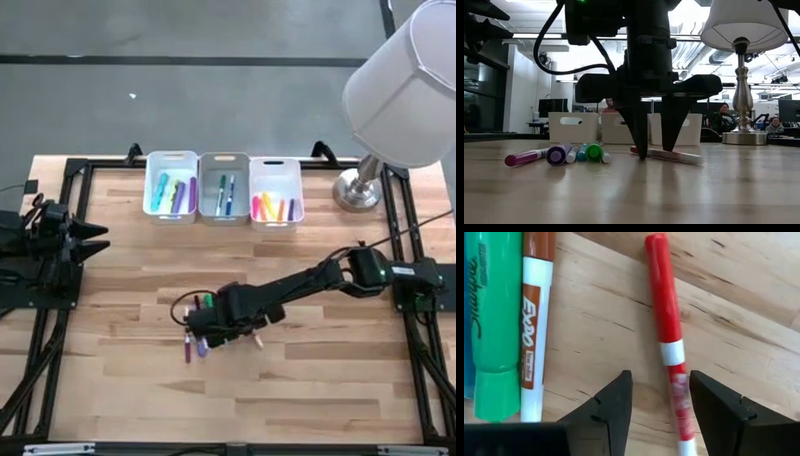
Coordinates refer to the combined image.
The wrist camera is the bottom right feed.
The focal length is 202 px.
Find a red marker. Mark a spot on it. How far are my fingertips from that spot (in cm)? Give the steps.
Where the fingertips would meet: at (664, 379), depth ≈ 10.9 cm
Red marker: at (663, 300), depth ≈ 8.7 cm
Forward = object depth − fingertip depth = 8.7 − 10.9 = -2.2 cm
Right of the fingertips ≈ -0.2 cm
Down from the fingertips ≈ -3.7 cm
Total distance = √(forward² + right² + down²) = √((-2.2)² + (-0.2)² + (-3.7)²) = 4.3 cm
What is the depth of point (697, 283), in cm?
9.3
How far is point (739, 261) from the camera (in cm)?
9.2
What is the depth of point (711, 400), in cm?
7.8
